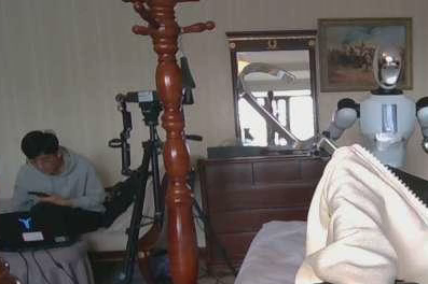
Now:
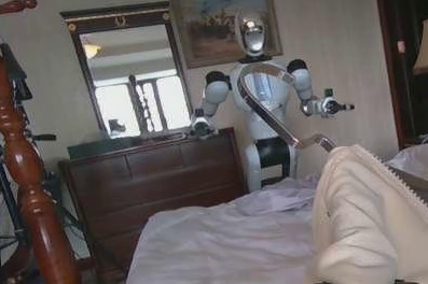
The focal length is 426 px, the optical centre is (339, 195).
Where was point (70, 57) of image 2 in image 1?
[225, 70]
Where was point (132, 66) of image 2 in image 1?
[273, 83]
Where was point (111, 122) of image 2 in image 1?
[245, 130]
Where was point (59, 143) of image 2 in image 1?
[203, 144]
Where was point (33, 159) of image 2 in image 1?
[184, 156]
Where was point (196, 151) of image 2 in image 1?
[314, 169]
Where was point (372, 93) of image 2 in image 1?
out of view
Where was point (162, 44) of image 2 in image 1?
[302, 67]
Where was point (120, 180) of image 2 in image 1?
[243, 184]
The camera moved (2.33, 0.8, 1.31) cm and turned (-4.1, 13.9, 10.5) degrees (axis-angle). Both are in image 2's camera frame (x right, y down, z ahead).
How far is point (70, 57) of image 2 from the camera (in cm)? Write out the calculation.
Same point in image 1: (225, 70)
Lens distortion: small
With the camera's turn undone = (225, 70) rotated by (4.1, -13.9, -10.5) degrees = (72, 57)
Disparity in x = 72 - 70 = 2 px, too small to triangulate
Depth by eye ≈ 308.0 cm
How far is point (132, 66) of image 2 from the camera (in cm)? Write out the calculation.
Same point in image 1: (273, 83)
Lens distortion: small
With the camera's turn undone = (273, 83) rotated by (4.1, -13.9, -10.5) degrees = (133, 65)
Disparity in x = 133 - 132 = 1 px, too small to triangulate
Depth by eye ≈ 321.5 cm
